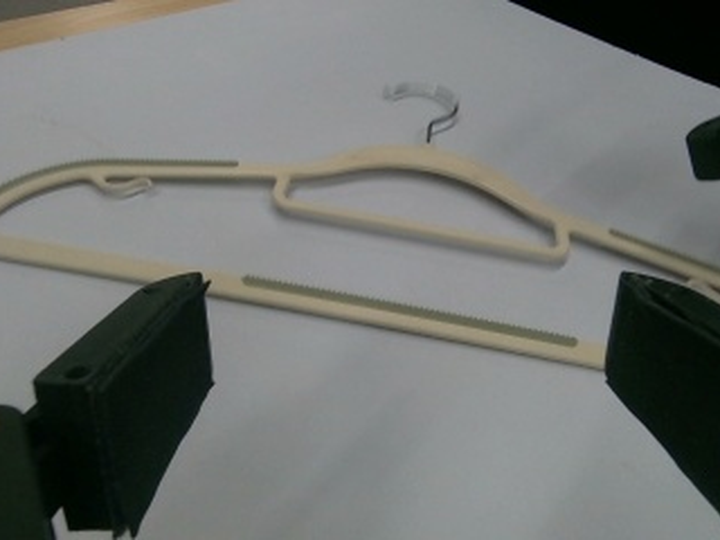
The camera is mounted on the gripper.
**Please tell me the depth of the spot at <115, 356> as seen from the camera. Report lengths in cm. Tell me briefly.**
About 6.8 cm from the camera.

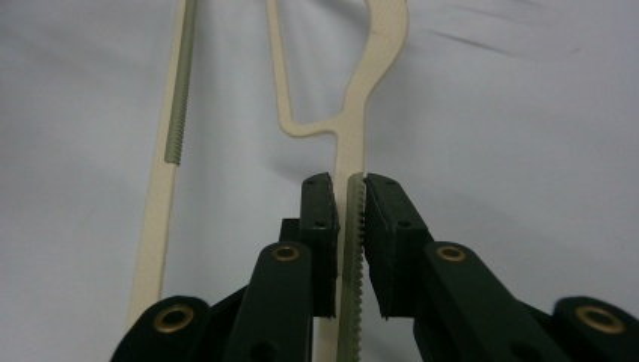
**Please tell me the depth of the spot at <180, 20> as seen from the camera. Report lengths in cm. Tell me briefly.**
About 21.8 cm from the camera.

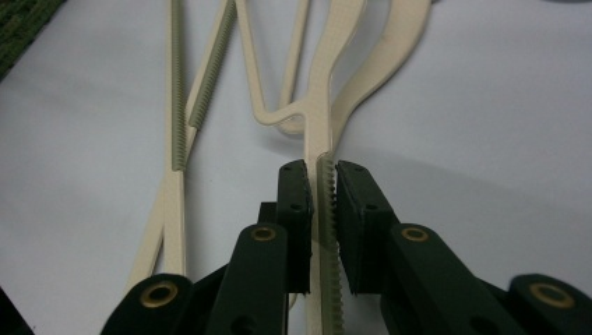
**Please tell me the depth of the spot at <373, 225> as seen from the camera. Report lengths in cm. Tell me briefly.**
About 7.1 cm from the camera.

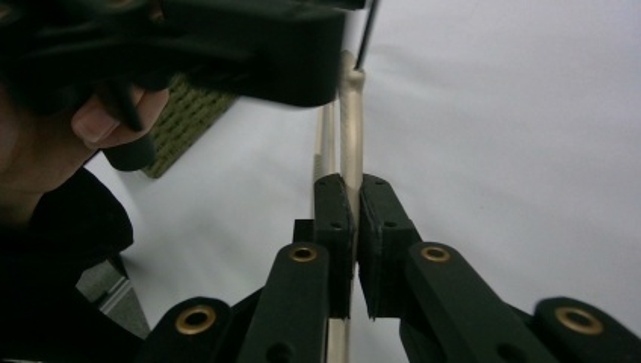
**Please tell me the depth of the spot at <567, 263> as seen from the camera. Report lengths in cm. Tell me briefly.**
About 14.7 cm from the camera.

